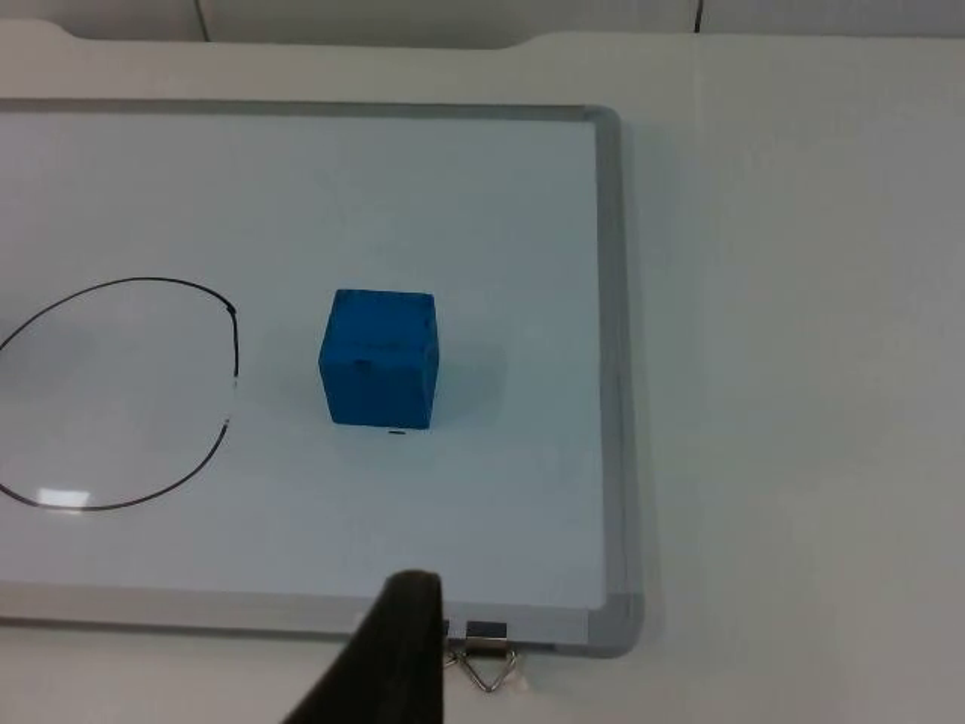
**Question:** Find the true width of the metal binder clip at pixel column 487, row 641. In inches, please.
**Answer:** Approx. 0.9 in.

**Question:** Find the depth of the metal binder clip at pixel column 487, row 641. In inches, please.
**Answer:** Approx. 15.3 in.

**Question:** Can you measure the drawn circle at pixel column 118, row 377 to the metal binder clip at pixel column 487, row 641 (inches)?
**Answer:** Approx. 9.8 in.

